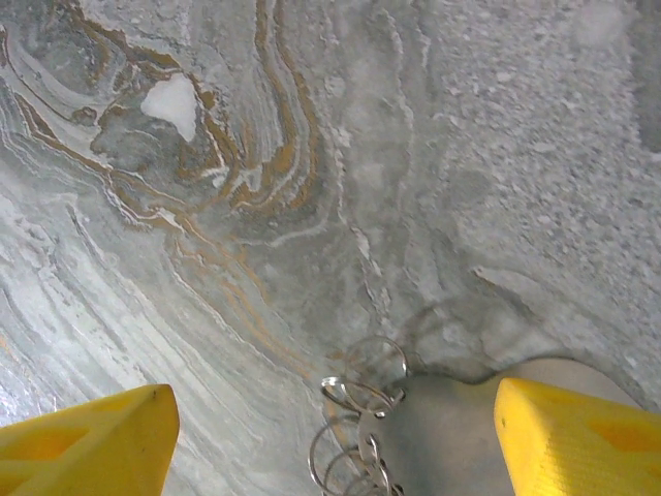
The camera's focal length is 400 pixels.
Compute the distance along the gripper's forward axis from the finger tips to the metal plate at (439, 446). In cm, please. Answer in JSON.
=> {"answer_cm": 1.9}
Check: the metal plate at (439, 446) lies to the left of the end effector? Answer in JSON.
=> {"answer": false}
